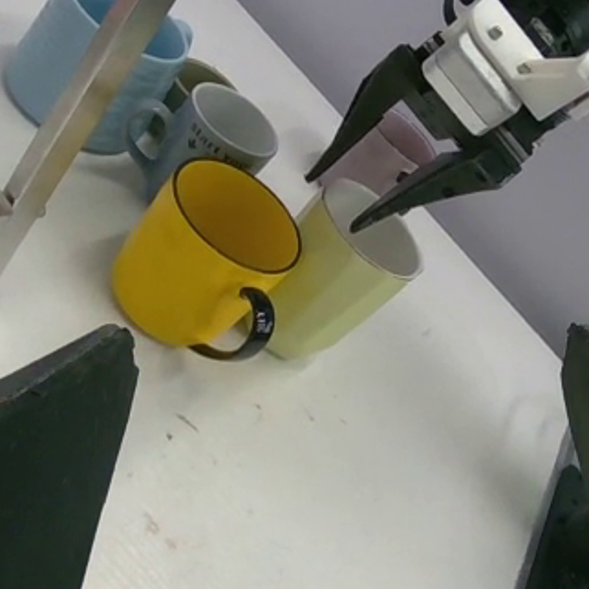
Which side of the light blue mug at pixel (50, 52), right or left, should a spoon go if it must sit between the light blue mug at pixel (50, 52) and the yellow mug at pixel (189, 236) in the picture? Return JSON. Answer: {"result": "right"}
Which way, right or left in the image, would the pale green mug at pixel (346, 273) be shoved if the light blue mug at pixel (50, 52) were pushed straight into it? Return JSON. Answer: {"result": "right"}
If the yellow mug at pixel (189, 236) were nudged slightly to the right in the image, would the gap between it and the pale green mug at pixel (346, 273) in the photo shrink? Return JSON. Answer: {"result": "yes"}
